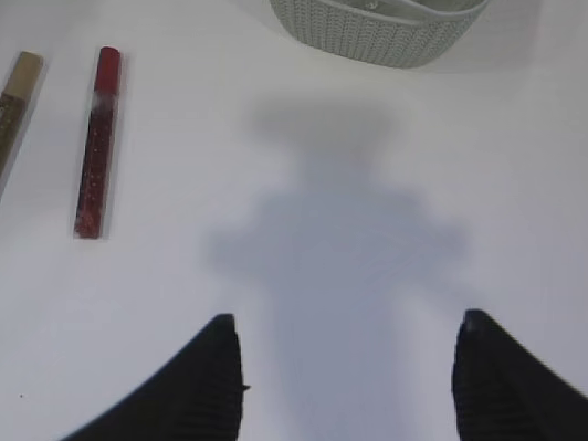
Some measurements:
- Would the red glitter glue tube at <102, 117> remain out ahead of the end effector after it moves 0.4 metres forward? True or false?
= False.
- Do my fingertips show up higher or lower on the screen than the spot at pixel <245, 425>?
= Higher.
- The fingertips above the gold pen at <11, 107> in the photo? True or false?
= False.
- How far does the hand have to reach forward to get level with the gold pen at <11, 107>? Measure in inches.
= 10.0
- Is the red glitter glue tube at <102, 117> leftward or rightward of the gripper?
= left
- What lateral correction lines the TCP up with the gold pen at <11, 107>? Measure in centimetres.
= 21.0 left
